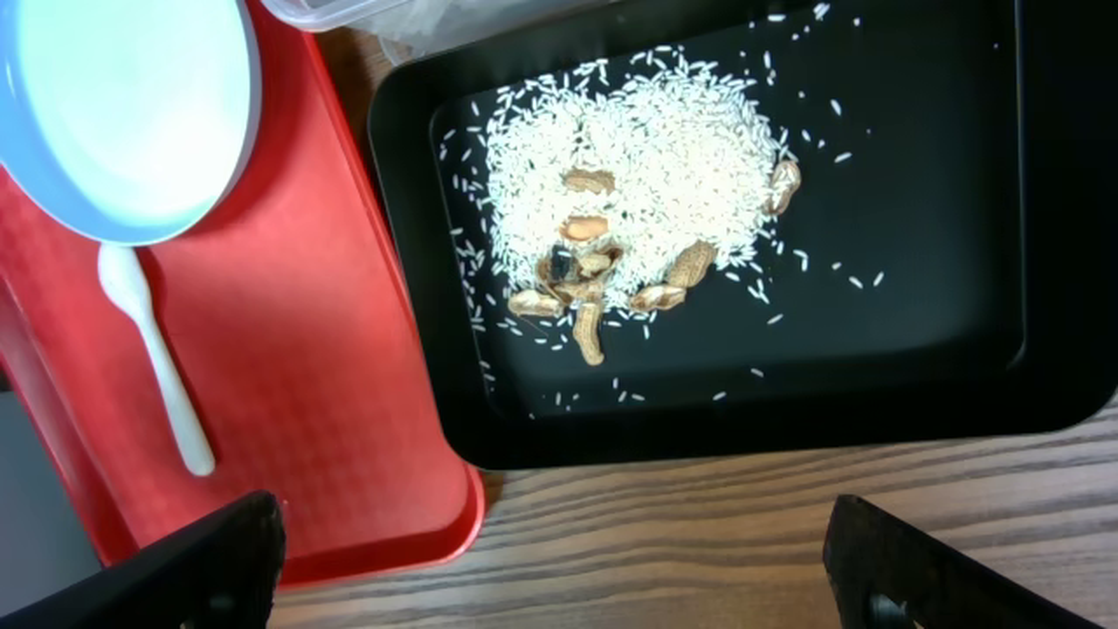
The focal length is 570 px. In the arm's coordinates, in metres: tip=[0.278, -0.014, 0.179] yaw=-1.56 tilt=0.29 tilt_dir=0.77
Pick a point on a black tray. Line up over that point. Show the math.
Black tray: at (956, 352)
Spot straight below the gripper: (633, 304)
Offset right in the picture ≈ 0.141 m
Offset up in the picture ≈ -0.015 m
Picture right, in the arm's axes = (cos(yaw), sin(yaw)) = (cos(-1.56), sin(-1.56)) = (0.011, -1.000)
Picture up, in the arm's axes = (-sin(yaw), cos(yaw)) = (1.000, 0.011)
Move = offset right · picture right + offset up · picture up = 0.141 · (0.011, -1.000) + (-0.015) · (1.000, 0.011) = (-0.013, -0.141) m
Target = tip + move = (0.278, -0.014) + (-0.013, -0.141) = (0.265, -0.155) m
Length of the move = √((-0.013)² + (-0.141)²) = 0.142 m
Lined up to begin with (within 0.02 m)? 0.142 ≥ 0.02, so no
